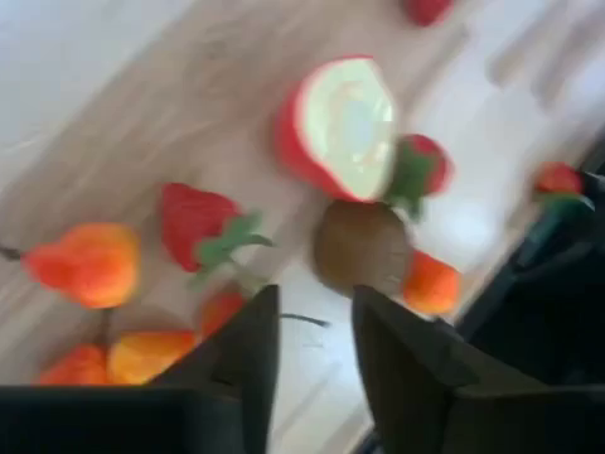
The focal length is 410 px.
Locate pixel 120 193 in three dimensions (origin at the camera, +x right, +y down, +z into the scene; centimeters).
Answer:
(-6.7, -1.2, 14.8)

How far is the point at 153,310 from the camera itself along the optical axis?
0.16 meters

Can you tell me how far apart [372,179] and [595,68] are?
210 mm

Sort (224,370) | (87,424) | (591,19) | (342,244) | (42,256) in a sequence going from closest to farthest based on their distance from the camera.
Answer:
(87,424)
(224,370)
(42,256)
(342,244)
(591,19)

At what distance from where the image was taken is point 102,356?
5.61 inches

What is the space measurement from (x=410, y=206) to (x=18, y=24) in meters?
0.16

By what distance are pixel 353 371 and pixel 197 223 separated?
137 millimetres

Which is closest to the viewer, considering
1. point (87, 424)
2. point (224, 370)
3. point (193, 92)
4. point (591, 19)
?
point (87, 424)

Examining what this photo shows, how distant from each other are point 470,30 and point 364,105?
9.5 cm

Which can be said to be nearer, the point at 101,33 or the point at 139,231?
the point at 101,33

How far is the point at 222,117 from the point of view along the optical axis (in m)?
0.16

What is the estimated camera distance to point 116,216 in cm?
14.8

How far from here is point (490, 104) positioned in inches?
9.13

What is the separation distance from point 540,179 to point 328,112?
0.18 metres

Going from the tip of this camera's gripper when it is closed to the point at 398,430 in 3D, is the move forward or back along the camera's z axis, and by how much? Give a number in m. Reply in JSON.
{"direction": "back", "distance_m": 0.034}

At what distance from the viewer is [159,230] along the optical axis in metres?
0.16

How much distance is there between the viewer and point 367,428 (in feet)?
0.81

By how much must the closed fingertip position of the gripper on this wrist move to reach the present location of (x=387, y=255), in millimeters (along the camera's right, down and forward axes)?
(31, -8, 66)

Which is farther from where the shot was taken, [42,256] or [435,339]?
[42,256]

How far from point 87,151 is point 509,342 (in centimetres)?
28.7

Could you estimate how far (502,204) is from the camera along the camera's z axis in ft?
0.85

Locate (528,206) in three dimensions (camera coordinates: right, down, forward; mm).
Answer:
(147, -14, 271)

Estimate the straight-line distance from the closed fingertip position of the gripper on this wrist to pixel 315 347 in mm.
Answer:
110

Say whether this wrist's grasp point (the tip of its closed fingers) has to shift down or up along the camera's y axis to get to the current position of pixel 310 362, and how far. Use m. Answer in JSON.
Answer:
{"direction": "down", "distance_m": 0.050}

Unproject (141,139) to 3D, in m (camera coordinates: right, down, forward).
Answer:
(-0.059, -0.032, 0.147)

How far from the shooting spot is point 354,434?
241mm
